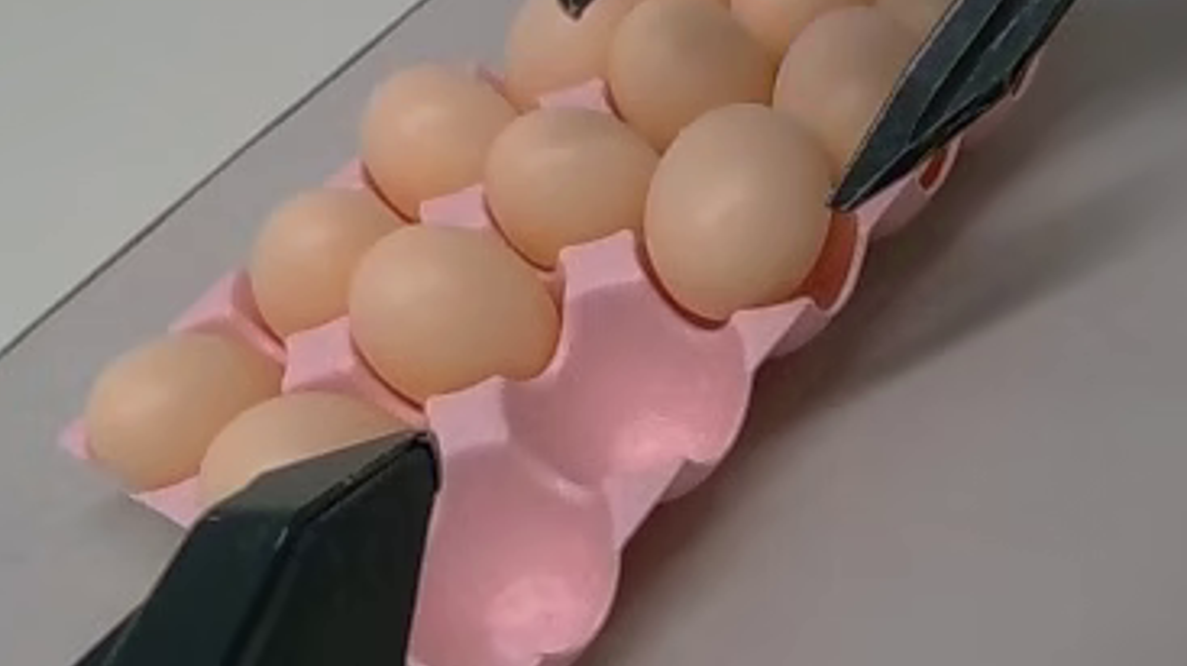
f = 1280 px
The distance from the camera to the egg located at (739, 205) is ten inches.
